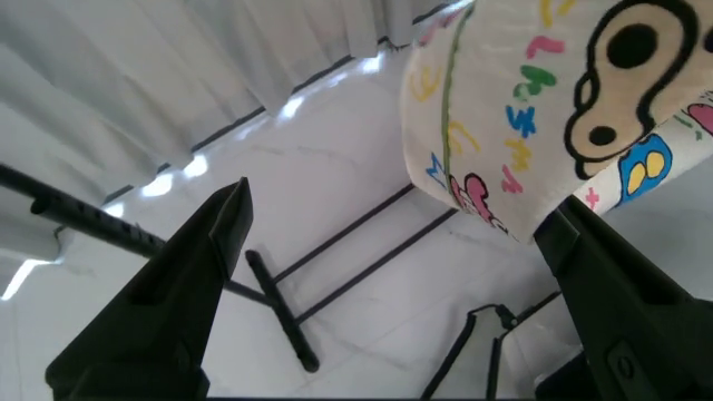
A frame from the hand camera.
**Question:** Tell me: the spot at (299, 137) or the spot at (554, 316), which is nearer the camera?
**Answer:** The spot at (554, 316), I think.

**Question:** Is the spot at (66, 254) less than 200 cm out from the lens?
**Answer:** yes

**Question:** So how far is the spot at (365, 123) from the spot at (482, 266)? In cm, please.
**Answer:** The distance is about 63.3 cm.

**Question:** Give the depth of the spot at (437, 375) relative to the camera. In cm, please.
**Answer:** Looks like 92.3 cm.

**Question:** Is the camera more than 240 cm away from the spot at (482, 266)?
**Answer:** no

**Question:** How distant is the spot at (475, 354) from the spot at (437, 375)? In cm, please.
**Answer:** Around 13.1 cm, point to point.

